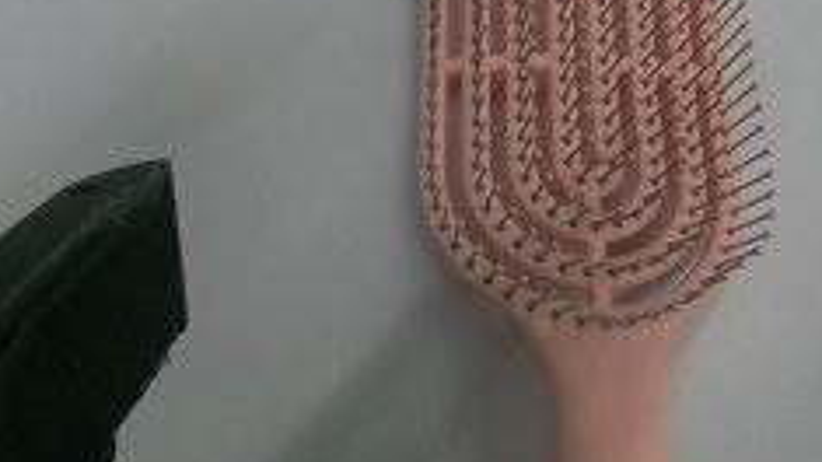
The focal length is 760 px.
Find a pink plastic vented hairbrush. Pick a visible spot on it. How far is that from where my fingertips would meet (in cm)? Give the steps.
Where the fingertips would meet: pixel (527, 187), depth ≈ 11.2 cm
Pink plastic vented hairbrush: pixel (596, 173), depth ≈ 16.1 cm
Ahead = object depth - fingertip depth = 16.1 - 11.2 = 4.9 cm
Right of the fingertips ≈ 1.9 cm
Down from the fingertips ≈ 0.0 cm
Total distance = √(ahead² + right² + down²) = √(4.9² + 1.9² + 0.0²) = 5.3 cm
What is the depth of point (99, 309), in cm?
7.3
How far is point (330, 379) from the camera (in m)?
0.158
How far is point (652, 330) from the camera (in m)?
0.145
